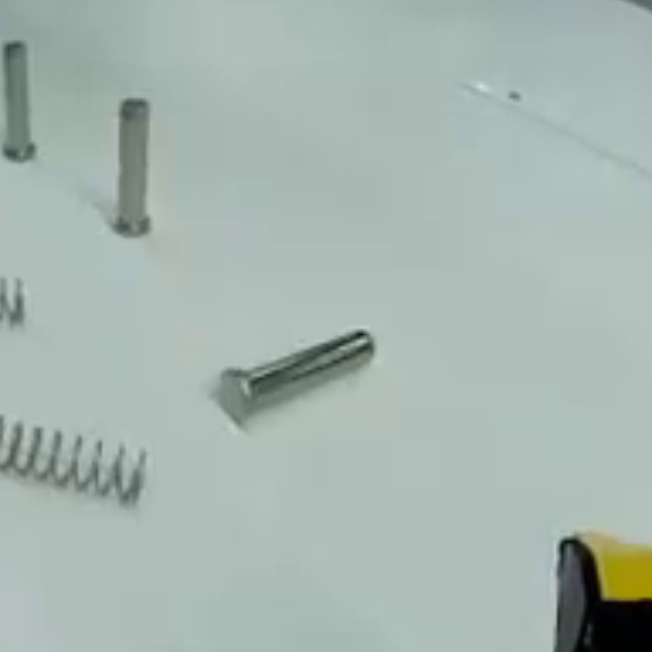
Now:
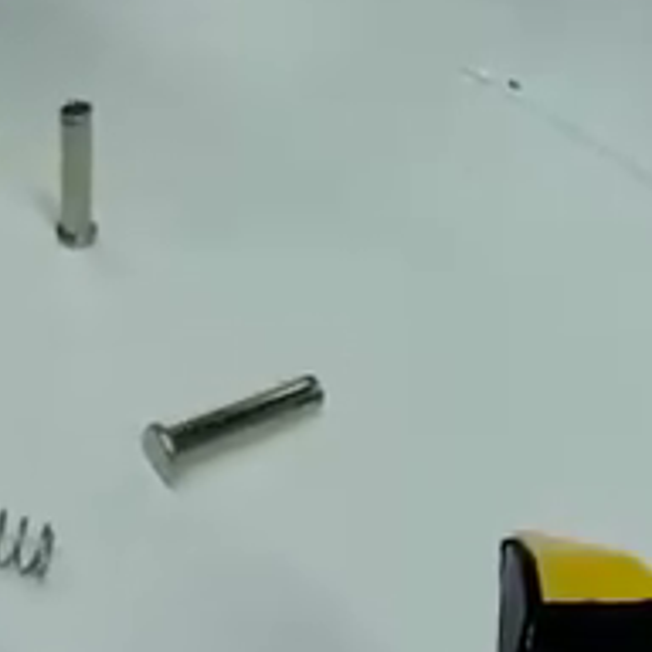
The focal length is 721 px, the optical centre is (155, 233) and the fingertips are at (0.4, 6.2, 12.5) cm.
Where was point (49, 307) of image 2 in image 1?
[111, 286]
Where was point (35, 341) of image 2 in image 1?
[104, 312]
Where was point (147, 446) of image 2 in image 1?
[219, 392]
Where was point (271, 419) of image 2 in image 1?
[330, 369]
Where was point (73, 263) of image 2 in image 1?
[129, 249]
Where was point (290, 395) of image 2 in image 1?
[346, 349]
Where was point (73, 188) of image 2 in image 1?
[130, 181]
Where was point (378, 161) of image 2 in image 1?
[399, 161]
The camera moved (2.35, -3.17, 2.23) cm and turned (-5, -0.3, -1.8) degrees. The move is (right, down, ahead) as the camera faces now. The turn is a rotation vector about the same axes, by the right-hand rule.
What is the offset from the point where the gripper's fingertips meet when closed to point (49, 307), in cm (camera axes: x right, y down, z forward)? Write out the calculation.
Same point in image 1: (111, 286)
Lens distortion: small
Corrected for the turn = (111, 286) rotated by (5, 0.3, 1.8) degrees = (114, 222)
Shift in y = 222 − 307 = -85 px
Pixels from centre = 222 − 233 = -11 px
Depth = (focal length × move down − pixels from centre × move ahead) / shift = (721 × (-3.17) − (-11) × 2.23) / (-85) = (-2285.57 − (-24.53)) / (-85) = -2261.04 / (-85) = 26.6 cm
Right of the camera = (x − centre x) × depth / focal length = (49 − 155) × 26.6 / 721 = -3.9 cm
Down from the camera = (y − centre y) × depth / focal length = (307 − 233) × 26.6 / 721 = 2.7 cm
From the fingertips = (right, down, depth) − fingertips = (-3.9, 2.7, 26.6) − (0.4, 6.2, 12.5) = (-4.3, -3.5, 14.1) cm
Is that point where the fingertips would close? no
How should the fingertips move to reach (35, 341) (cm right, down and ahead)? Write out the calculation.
Same point in image 1: (104, 312)
Lens distortion: small
Corrected for the turn = (104, 312) rotated by (5, 0.3, 1.8) degrees = (107, 247)
Shift in y = 247 − 341 = -94 px
Pixels from centre = 247 − 233 = 14 px
Depth = (focal length × move down − pixels from centre × move ahead) / shift = (721 × (-3.17) − 14 × 2.23) / (-94) = (-2285.57 − 31.22) / (-94) = -2316.79 / (-94) = 24.6 cm
Right of the camera = (x − centre x) × depth / focal length = (35 − 155) × 24.6 / 721 = -4.1 cm
Down from the camera = (y − centre y) × depth / focal length = (341 − 233) × 24.6 / 721 = 3.7 cm
From the fingertips = (right, down, depth) − fingertips = (-4.1, 3.7, 24.6) − (0.4, 6.2, 12.5) = (-4.5, -2.5, 12.1) cm
Is that point where the fingertips would close? no
